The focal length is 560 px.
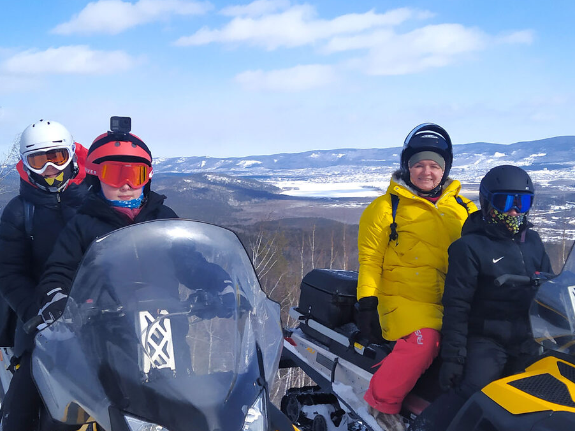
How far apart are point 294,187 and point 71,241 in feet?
193

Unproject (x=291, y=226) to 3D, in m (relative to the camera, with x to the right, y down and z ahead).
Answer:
(0.13, 0.48, 23.17)

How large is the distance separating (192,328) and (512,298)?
217 centimetres

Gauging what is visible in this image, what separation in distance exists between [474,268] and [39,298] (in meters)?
2.36

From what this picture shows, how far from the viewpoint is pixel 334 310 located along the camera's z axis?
170 inches

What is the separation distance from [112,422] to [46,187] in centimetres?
231

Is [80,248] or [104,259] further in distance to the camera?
[80,248]

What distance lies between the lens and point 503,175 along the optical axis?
3322 millimetres

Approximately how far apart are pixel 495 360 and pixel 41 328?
8.01ft

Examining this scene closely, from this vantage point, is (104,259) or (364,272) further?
(364,272)

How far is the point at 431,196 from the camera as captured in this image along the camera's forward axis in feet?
12.6

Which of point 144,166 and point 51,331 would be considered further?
point 144,166

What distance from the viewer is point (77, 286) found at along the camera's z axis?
1.92 metres

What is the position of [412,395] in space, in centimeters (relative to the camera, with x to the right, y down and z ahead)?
(79, 115, 362)

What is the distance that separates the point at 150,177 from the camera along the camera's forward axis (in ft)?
9.61

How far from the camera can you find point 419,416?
330cm

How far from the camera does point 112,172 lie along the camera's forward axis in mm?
2764

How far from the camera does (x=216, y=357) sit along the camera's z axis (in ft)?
5.72

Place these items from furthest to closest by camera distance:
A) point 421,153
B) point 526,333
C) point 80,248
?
point 421,153 > point 526,333 > point 80,248

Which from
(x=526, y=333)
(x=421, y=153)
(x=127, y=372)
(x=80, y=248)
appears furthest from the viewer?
(x=421, y=153)

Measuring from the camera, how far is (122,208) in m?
2.80

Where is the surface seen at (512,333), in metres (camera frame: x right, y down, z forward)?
(1.27, 0.67, 3.25)

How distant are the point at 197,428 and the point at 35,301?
1.58 m
